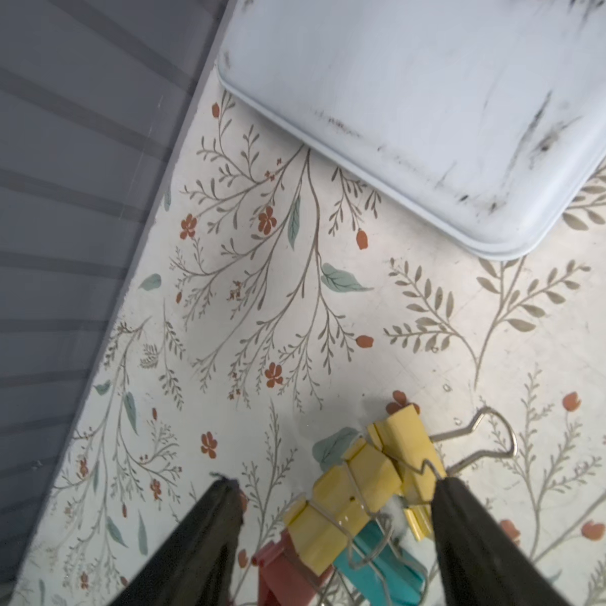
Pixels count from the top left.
Q1. How far to go forward till I'm level with the flat grey case at column 451, row 105, in m?
A1. 0.084 metres

Q2. I'm trying to aim at the flat grey case at column 451, row 105 — tell me the sideways and up/down shift. I need it in m.
A2. right: 0.045 metres, up: 0.092 metres

